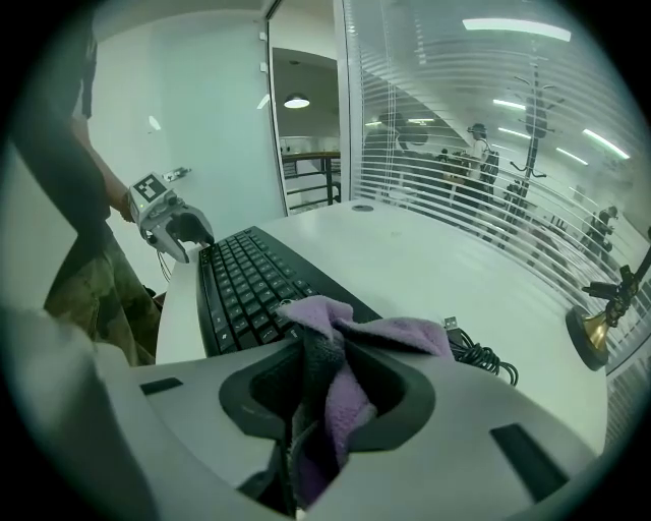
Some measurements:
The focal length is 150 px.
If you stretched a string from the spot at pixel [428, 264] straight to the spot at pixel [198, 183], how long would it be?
58.2 inches
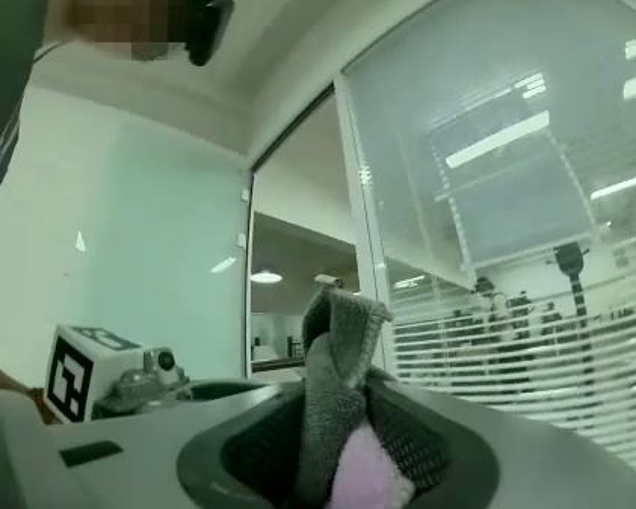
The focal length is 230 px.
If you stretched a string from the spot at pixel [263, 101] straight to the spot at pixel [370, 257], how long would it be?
72.5 inches
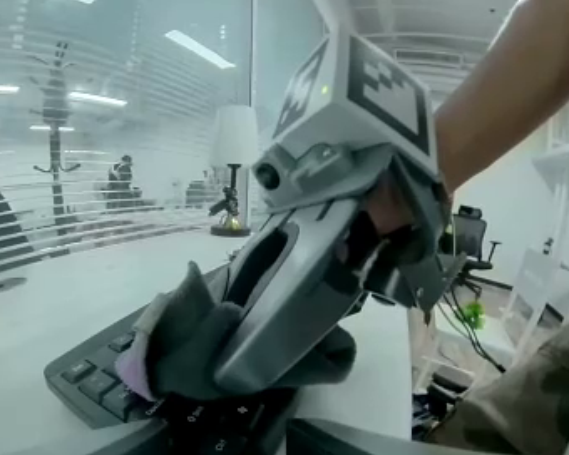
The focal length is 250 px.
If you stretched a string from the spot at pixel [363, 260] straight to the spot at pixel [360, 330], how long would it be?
6.5 inches
